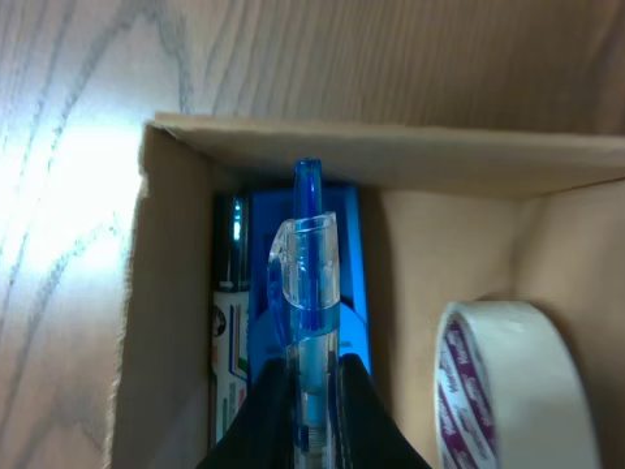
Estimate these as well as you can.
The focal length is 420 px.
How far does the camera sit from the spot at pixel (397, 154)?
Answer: Approximately 4.8 inches
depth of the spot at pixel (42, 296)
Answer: Approximately 8.5 inches
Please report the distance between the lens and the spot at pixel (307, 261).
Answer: Approximately 3.0 inches
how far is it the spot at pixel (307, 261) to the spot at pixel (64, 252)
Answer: Approximately 7.3 inches
